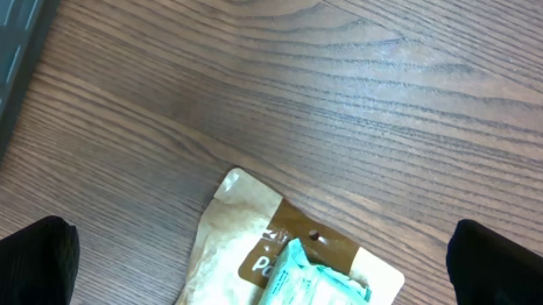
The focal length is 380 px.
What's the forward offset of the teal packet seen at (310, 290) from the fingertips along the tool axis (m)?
around 0.099 meters
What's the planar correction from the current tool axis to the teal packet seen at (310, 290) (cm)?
3.7 centimeters to the right / 14.6 centimeters down
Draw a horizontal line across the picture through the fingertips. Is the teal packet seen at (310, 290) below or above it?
below
